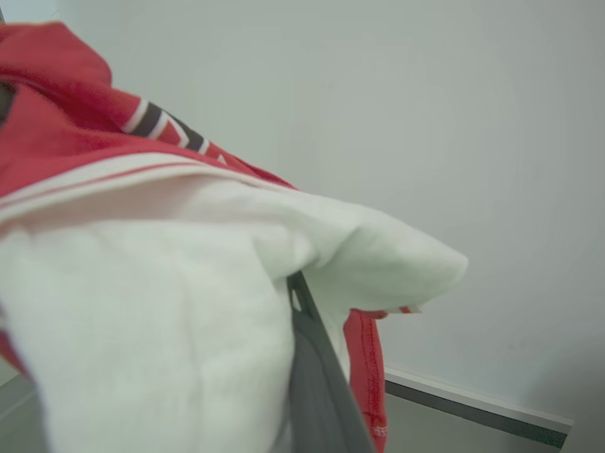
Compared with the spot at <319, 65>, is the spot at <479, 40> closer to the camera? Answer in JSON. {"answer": true}
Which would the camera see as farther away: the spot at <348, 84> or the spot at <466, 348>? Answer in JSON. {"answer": "spot at <466, 348>"}
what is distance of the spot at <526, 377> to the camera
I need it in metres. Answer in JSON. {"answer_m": 0.514}
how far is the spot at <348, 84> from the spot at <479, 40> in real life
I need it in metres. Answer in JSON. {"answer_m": 0.167}
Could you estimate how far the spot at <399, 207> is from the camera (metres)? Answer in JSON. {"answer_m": 0.503}
